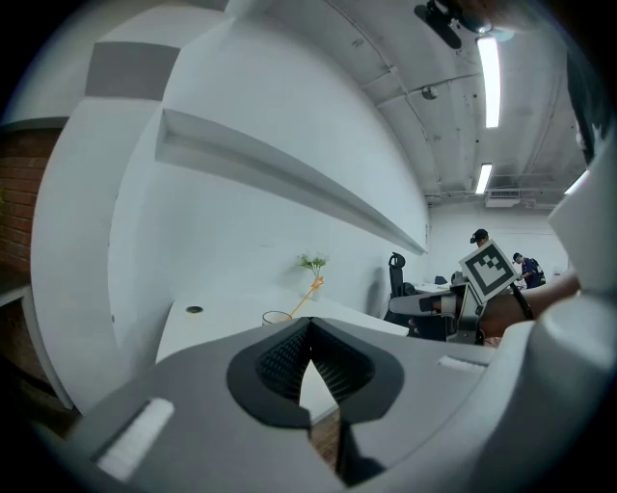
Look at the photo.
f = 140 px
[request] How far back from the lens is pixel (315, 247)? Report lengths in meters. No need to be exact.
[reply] 0.96 meters
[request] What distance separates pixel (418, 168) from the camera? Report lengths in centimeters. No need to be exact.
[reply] 255 centimeters
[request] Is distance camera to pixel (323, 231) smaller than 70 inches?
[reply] Yes
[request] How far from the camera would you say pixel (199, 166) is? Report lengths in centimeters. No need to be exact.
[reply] 51 centimeters
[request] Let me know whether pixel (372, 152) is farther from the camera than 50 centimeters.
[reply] Yes
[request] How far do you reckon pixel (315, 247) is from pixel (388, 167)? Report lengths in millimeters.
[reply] 1442 millimeters
